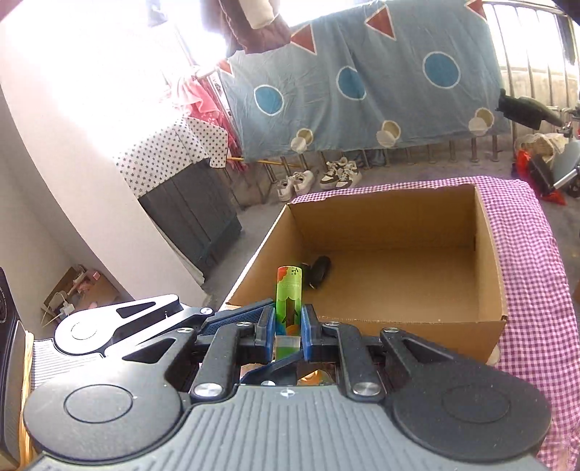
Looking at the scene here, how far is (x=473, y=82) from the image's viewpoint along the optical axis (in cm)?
93.6

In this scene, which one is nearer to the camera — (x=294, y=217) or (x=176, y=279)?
(x=294, y=217)

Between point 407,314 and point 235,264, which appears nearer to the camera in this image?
point 407,314

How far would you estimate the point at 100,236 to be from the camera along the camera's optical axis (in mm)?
785

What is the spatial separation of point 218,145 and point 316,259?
3.516ft

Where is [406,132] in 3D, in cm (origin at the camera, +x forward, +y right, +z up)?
(130.3, 64.8, 63.8)

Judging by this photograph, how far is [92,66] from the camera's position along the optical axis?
114.0cm

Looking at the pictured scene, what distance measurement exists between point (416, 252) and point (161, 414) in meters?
0.41

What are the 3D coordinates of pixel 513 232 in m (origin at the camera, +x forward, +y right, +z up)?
(0.327, 0.362, 0.027)

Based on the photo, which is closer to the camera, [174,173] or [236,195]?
[174,173]

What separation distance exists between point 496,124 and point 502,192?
1094 mm

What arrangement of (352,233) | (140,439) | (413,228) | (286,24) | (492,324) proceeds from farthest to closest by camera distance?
1. (286,24)
2. (352,233)
3. (413,228)
4. (492,324)
5. (140,439)

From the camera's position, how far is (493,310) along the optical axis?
0.651ft

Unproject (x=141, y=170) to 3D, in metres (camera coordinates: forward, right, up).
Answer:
(0.971, -0.605, 0.322)

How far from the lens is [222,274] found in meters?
1.31

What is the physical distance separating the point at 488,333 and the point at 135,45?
7.808ft

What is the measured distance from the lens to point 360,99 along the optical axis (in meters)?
1.27

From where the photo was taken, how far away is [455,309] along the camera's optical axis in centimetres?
29.1

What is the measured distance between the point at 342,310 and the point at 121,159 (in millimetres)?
1014

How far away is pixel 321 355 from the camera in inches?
3.61

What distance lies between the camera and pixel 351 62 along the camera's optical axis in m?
1.14

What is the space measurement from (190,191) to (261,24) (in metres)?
0.81

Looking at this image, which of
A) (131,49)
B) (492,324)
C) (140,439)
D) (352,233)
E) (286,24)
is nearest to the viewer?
(140,439)
